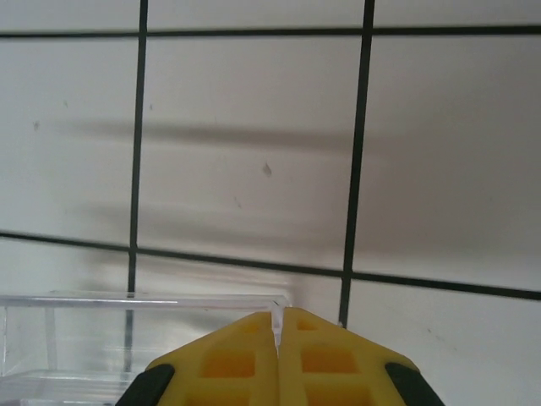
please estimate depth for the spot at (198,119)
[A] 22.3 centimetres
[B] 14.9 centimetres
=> B
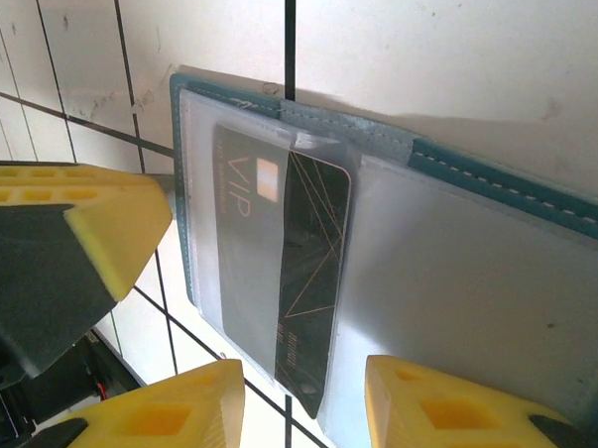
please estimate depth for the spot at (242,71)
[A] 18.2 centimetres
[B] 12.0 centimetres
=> B
